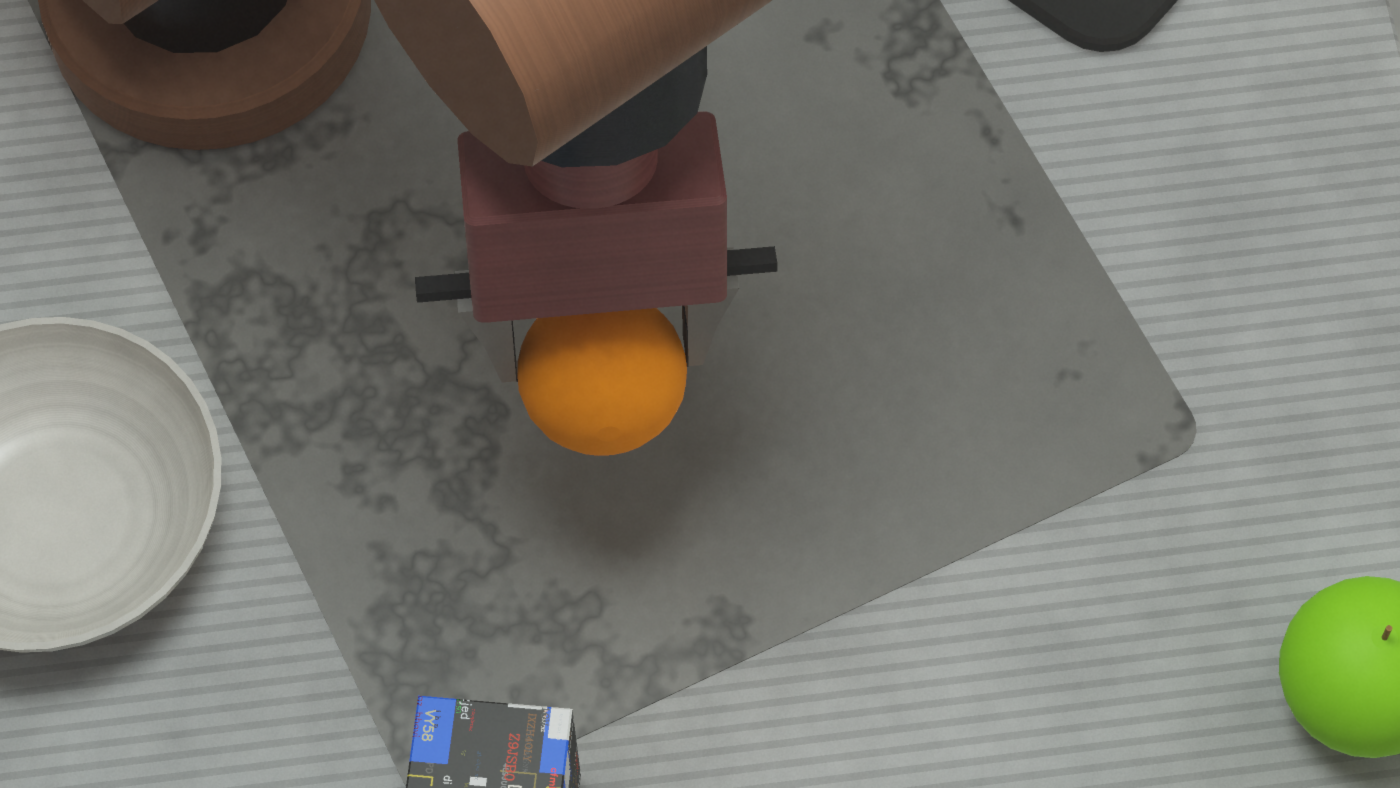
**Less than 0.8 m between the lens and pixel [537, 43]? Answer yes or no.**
No

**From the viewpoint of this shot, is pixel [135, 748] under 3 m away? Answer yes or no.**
Yes

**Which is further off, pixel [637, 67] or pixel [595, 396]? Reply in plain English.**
Of pixel [637, 67] and pixel [595, 396], the more remote from the camera is pixel [595, 396].

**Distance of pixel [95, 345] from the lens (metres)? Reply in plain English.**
From the viewpoint of this photo, pixel [95, 345] is 1.43 m away.

